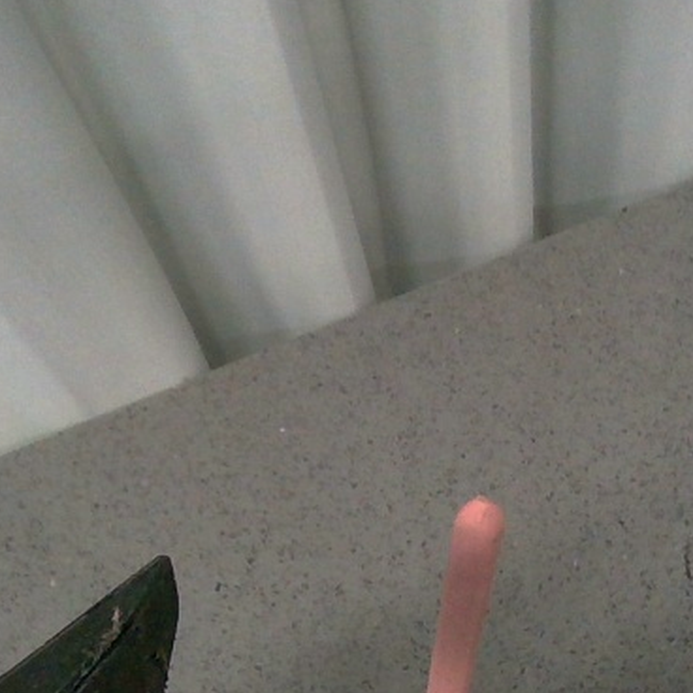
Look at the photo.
The salmon-pink chopstick is located 2 centimeters from the end effector's fingertips.
